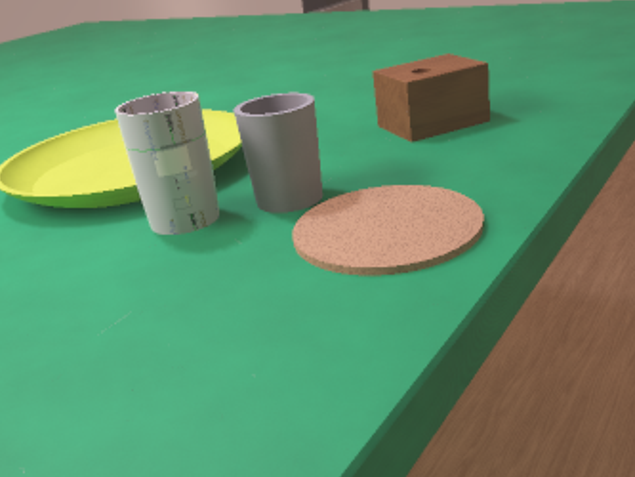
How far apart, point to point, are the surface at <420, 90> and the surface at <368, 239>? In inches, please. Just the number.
6.1
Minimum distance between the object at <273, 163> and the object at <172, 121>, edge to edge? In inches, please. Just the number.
0.6
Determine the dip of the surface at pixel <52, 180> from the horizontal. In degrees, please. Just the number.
1
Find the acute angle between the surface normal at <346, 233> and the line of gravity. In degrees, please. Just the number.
0
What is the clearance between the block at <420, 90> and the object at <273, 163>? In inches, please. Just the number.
3.3
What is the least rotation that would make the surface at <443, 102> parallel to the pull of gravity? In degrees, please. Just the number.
0
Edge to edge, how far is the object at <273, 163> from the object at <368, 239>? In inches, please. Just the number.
0.4
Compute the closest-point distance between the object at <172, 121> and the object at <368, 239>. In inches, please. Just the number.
2.0
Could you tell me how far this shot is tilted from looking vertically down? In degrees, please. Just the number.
65
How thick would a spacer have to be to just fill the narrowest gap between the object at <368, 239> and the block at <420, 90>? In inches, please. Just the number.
3.2
